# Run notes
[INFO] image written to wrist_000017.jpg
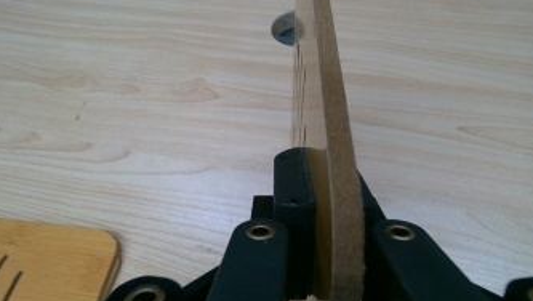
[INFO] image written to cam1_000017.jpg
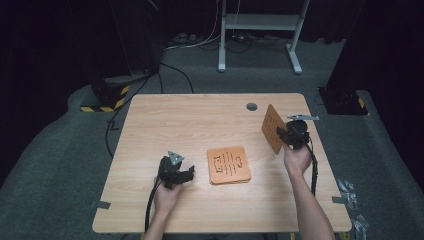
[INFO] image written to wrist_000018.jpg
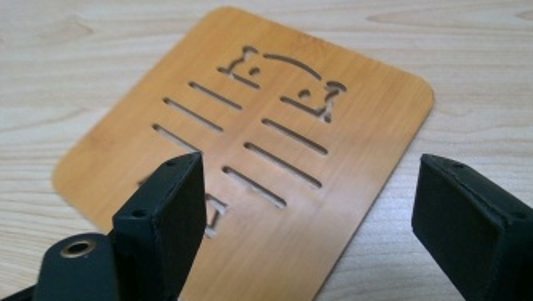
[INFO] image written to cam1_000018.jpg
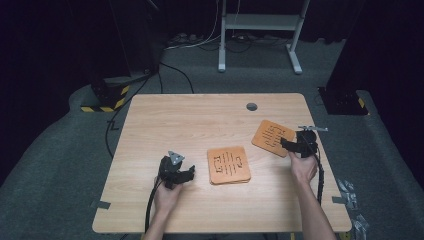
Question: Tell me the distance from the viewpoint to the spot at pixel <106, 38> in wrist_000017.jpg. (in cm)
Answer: around 33.1 cm

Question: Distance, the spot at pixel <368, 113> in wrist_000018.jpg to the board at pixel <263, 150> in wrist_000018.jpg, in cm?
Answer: around 5.2 cm

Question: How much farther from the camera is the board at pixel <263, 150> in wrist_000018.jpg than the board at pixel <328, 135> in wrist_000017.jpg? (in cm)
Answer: 8.5 cm

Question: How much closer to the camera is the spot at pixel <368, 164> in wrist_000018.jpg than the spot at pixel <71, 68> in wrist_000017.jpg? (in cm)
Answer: 16.5 cm

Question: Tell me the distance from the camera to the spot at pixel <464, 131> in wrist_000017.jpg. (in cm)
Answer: around 22.4 cm

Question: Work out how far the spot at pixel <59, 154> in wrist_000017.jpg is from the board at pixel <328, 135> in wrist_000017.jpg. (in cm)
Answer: around 24.5 cm

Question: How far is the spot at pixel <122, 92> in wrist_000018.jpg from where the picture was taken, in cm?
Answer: around 20.0 cm

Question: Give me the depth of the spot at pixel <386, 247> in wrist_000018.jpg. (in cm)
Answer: around 13.2 cm

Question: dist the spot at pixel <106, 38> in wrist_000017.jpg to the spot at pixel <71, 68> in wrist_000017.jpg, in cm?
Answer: around 4.2 cm

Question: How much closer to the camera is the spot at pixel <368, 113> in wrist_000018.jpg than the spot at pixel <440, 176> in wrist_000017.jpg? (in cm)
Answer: 4.7 cm

